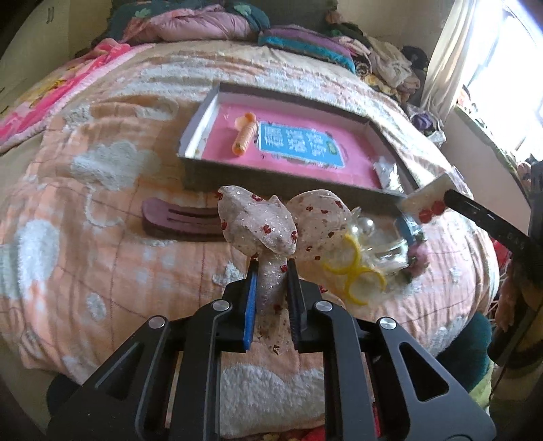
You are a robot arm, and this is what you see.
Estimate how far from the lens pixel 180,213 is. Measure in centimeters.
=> Approx. 16.6 cm
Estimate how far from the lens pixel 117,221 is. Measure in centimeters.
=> Approx. 15.3 cm
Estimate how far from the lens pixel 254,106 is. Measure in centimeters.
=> Approx. 32.8 cm
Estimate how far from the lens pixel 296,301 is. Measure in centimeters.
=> Approx. 8.2 cm
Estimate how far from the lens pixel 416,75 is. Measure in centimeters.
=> Approx. 123.6 cm
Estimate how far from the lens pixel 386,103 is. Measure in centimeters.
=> Approx. 64.3 cm
